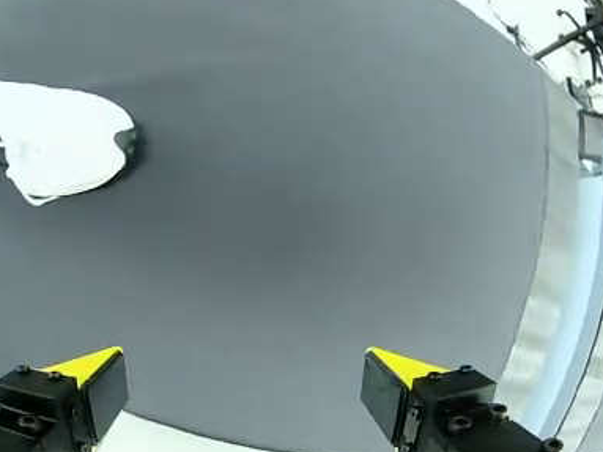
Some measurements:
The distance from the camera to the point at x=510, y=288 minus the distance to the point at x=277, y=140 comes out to 7.2 centimetres.
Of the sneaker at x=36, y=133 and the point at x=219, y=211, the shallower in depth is the sneaker at x=36, y=133.
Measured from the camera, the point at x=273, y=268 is 32.3 centimetres away.
